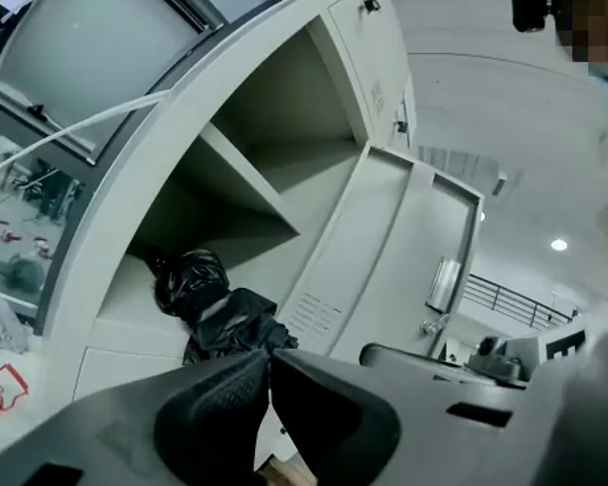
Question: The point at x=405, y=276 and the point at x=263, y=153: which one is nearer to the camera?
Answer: The point at x=405, y=276.

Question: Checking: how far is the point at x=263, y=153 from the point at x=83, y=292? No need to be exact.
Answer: 549 millimetres.

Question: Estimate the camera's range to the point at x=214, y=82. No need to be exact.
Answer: 121 millimetres.

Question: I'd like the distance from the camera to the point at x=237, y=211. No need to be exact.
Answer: 478 millimetres.

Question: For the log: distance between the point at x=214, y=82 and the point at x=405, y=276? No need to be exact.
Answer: 351 millimetres.

